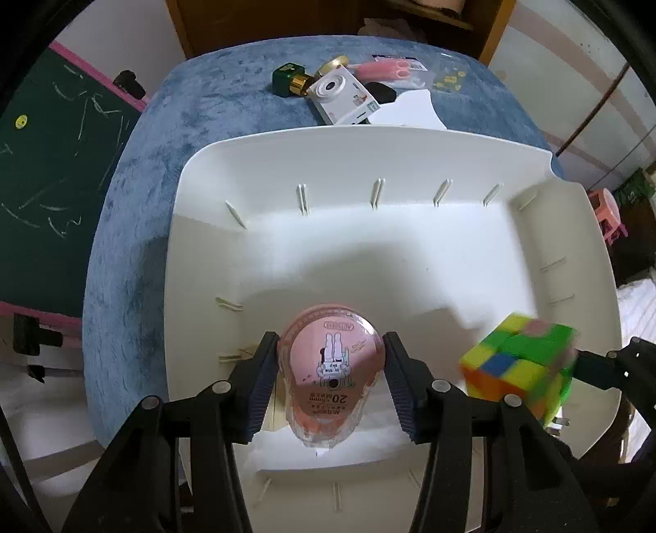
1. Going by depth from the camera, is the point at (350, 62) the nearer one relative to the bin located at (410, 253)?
nope
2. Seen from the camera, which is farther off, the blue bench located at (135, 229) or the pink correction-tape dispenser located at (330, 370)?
the blue bench
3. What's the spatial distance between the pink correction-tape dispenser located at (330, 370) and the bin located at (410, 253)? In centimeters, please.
12.8 centimeters
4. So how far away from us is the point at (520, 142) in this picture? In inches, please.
9.6 inches
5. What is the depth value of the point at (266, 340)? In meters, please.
0.106 meters
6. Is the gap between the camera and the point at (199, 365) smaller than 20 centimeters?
yep
